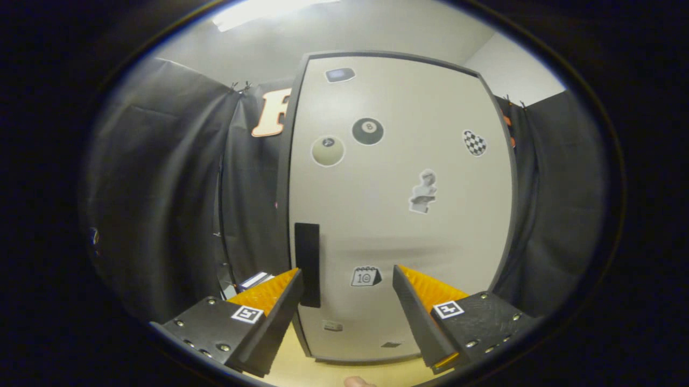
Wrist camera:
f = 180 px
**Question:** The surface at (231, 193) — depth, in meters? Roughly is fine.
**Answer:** 0.65m.

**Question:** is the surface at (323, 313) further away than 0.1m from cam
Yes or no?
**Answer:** Yes.

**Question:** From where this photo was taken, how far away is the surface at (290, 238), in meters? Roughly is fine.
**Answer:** 0.22m.

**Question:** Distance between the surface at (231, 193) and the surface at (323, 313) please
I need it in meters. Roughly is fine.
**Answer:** 0.69m.

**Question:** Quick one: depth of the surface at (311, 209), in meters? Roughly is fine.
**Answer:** 0.22m.

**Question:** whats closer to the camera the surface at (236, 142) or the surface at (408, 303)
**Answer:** The surface at (408, 303).

